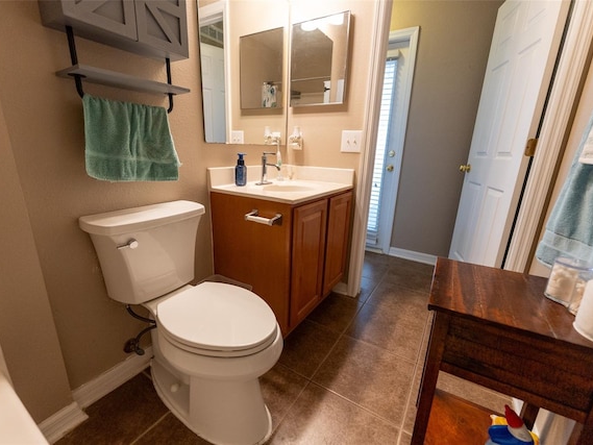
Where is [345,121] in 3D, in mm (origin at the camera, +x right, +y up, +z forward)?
(316, 660, 1737)

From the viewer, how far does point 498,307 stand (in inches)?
25.9

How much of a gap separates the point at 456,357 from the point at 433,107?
88.8 inches

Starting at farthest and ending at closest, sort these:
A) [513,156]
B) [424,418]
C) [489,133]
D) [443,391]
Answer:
[489,133] → [513,156] → [443,391] → [424,418]

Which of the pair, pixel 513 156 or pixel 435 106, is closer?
pixel 513 156

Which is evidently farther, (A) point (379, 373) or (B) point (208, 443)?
(A) point (379, 373)

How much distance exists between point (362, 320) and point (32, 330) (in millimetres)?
1594

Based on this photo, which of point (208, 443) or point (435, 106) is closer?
point (208, 443)

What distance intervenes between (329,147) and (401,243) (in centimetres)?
143

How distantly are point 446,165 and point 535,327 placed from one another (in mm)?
2073

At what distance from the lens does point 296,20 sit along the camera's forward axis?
1.75m

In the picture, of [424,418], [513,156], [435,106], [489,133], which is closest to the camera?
[424,418]

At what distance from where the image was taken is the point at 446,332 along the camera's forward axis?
0.66 m

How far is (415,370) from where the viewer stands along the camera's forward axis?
1352 millimetres

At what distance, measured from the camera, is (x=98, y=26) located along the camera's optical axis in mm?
783

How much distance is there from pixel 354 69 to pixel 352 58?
65 millimetres

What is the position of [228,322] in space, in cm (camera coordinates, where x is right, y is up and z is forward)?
(-24, -35, 91)

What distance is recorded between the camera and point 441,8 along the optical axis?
215 centimetres

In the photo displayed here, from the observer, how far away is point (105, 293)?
108 centimetres

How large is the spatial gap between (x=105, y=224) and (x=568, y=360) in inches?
51.1

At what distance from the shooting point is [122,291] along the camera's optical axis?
3.31 ft

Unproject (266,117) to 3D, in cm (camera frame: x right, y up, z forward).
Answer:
(-22, 74, 184)

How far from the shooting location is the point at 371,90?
1.61m
